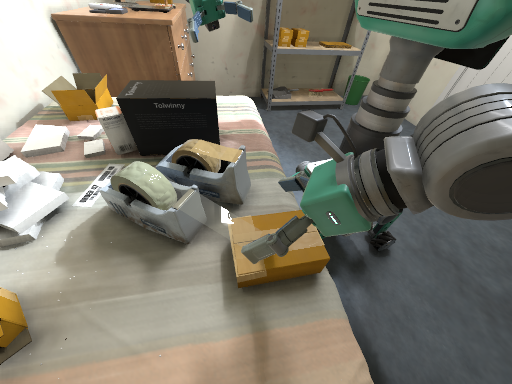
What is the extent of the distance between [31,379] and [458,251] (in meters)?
1.601

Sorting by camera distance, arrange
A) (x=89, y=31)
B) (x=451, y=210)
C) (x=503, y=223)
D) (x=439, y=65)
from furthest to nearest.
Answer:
(x=439, y=65) → (x=503, y=223) → (x=89, y=31) → (x=451, y=210)

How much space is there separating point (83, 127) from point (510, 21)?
3.647 ft

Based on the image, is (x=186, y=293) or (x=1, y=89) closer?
(x=186, y=293)

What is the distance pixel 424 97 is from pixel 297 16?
59.11 inches

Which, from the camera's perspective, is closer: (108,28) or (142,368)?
(142,368)

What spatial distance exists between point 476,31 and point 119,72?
136.8cm

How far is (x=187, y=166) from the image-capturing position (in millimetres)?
467

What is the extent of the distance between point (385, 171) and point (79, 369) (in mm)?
445

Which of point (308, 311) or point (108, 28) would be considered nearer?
point (308, 311)

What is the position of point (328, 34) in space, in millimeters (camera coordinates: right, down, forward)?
(770, -1673, 2120)

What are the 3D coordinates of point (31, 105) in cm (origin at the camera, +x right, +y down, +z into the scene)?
(-83.9, -32.3, 74.7)

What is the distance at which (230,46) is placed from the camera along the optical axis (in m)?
2.040

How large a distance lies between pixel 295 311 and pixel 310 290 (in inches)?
1.82

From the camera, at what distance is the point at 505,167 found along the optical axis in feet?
0.362

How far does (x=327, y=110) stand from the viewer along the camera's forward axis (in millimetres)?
2272

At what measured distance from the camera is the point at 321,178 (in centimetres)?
21.3

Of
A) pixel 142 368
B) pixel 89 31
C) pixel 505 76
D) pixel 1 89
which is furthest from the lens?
pixel 505 76

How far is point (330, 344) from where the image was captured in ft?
1.006

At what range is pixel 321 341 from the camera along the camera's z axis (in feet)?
1.012

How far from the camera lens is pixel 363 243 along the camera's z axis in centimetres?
107.2

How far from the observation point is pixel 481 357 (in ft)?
2.469

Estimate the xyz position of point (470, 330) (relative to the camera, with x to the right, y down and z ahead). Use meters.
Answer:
(0.874, 0.564, 0.813)
